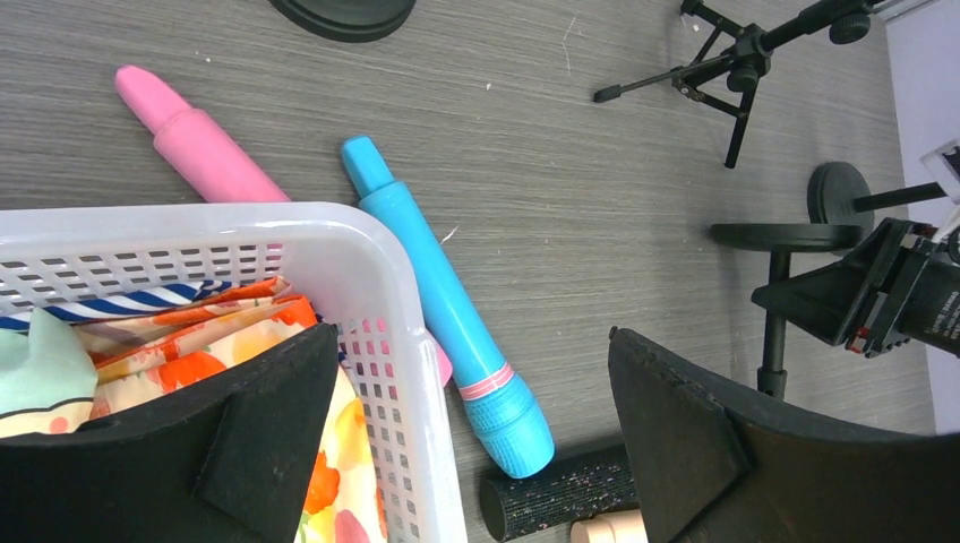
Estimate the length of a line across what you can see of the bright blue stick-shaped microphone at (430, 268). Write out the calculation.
True size ≈ 23.3 cm
Edges: (363, 135), (534, 473)
Size in pixels = √((534 - 363)² + (473 - 135)²) = 379 px
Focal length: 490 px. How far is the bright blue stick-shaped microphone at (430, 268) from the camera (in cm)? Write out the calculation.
Depth = focal length · true size / size in pixels = 490 · 23.3 / 379 = 30.1 cm
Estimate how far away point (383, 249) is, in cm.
20.8
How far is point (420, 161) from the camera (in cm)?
33.3
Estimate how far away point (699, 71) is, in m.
0.414
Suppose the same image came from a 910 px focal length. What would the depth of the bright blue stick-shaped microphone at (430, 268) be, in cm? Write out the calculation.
Depth = focal length · true size / size in pixels = 910 · 23.3 / 379 = 55.9 cm
